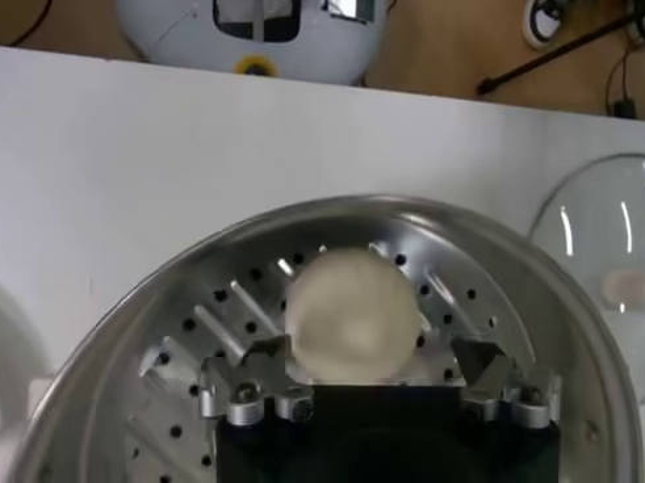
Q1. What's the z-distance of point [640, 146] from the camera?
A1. 476 mm

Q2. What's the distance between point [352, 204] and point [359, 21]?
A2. 887 mm

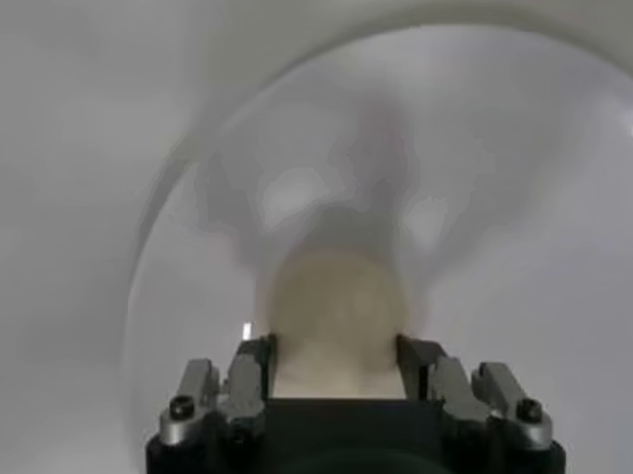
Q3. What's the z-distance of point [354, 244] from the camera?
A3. 261 mm

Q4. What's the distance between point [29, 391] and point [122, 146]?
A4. 128 mm

